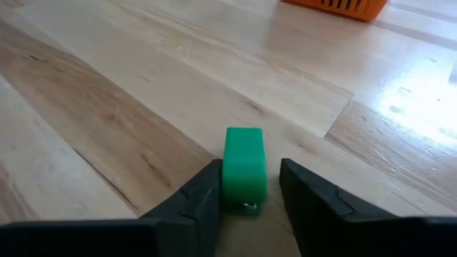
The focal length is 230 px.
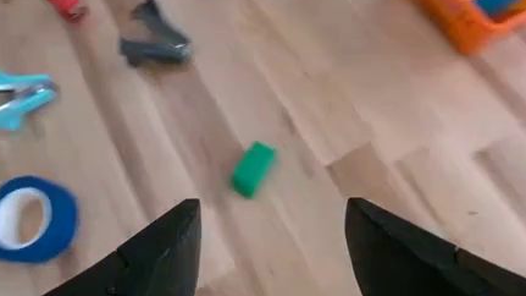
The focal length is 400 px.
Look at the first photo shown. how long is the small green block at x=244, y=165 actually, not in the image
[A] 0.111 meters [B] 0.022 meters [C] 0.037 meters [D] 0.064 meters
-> [C] 0.037 meters
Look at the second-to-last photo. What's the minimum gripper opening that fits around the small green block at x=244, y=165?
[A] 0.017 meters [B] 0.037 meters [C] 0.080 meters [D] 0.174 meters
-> [A] 0.017 meters
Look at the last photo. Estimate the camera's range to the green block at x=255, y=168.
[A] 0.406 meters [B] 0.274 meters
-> [B] 0.274 meters
